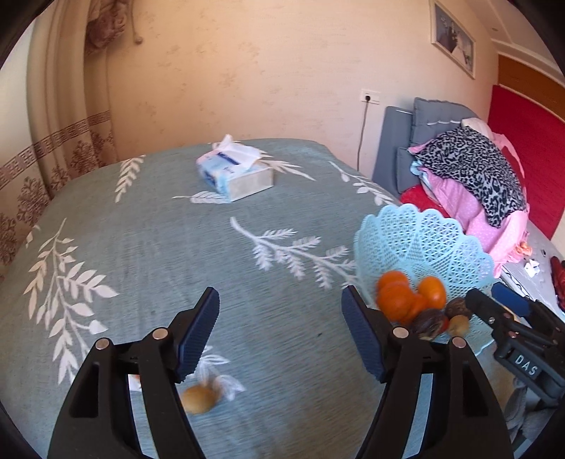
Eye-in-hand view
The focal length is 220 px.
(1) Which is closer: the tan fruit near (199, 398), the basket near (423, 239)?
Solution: The tan fruit.
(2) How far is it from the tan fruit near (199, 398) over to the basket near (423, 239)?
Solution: 327 mm.
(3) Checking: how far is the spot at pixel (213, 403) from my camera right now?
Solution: 125 mm.
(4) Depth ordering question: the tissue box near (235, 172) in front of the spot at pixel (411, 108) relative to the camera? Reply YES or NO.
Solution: YES.
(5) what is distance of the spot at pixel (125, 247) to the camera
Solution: 253 mm.
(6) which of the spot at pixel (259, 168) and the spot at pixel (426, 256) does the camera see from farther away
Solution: The spot at pixel (259, 168).
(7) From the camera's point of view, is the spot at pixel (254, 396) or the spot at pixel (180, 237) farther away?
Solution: The spot at pixel (180, 237).
